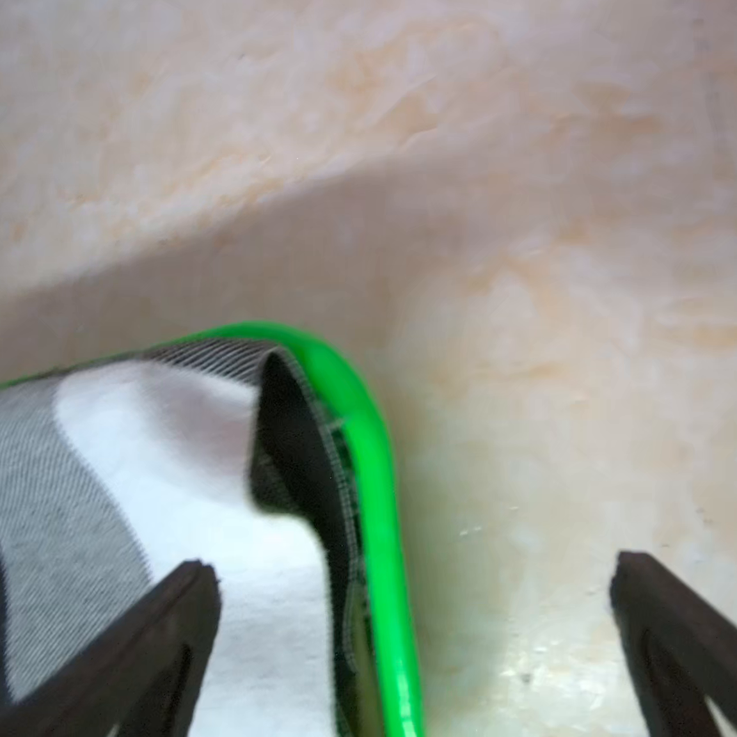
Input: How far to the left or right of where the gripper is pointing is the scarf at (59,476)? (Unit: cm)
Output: left: 14.6
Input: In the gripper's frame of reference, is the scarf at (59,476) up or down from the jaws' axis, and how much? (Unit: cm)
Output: down: 3.7
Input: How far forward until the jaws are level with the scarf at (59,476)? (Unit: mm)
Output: 76
